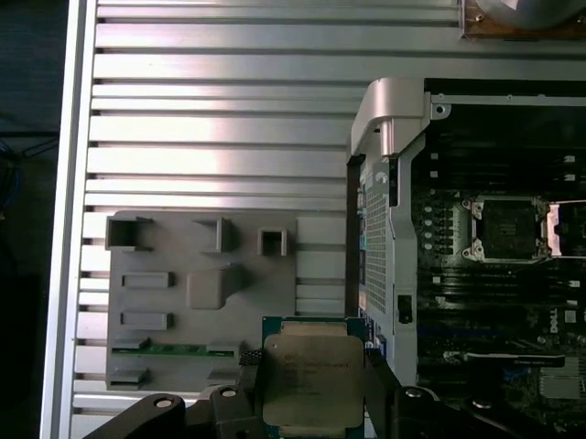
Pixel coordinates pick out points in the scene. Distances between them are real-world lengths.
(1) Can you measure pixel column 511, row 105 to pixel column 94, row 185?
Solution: About 44.0 cm
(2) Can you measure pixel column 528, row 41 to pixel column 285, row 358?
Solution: About 49.6 cm
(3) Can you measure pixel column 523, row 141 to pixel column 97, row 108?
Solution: About 49.5 cm
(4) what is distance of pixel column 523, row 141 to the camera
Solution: About 38.3 cm
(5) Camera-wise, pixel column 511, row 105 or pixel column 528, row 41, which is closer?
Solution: Pixel column 511, row 105
